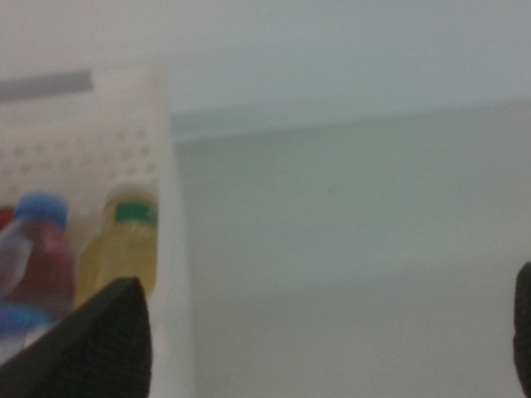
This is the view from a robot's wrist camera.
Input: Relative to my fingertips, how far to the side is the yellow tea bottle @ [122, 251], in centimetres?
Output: Approximately 13.5 centimetres left.
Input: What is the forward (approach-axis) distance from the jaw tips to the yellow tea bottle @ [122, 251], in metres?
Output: Approximately 0.256 metres.
